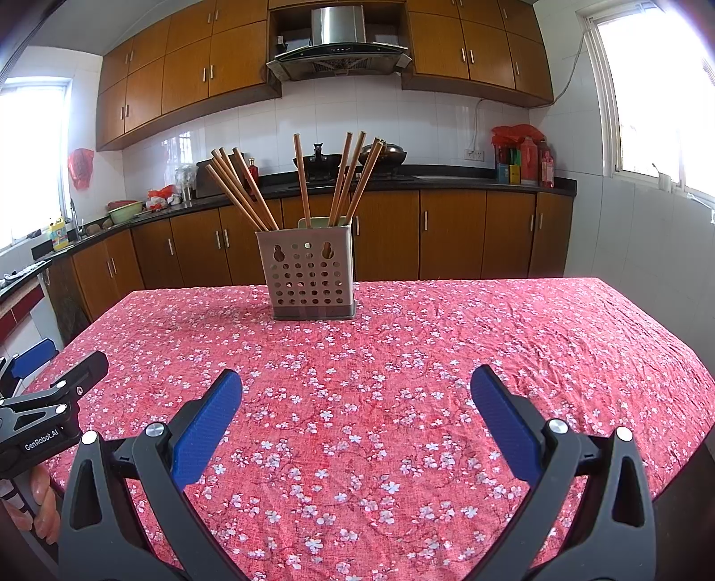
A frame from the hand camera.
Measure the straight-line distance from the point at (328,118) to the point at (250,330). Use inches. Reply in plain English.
Straight-line distance, the point at (328,118) to the point at (250,330): 71.4 inches.

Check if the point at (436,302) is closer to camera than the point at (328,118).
yes

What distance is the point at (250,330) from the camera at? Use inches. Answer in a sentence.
The image puts the point at (250,330) at a depth of 15.3 inches.

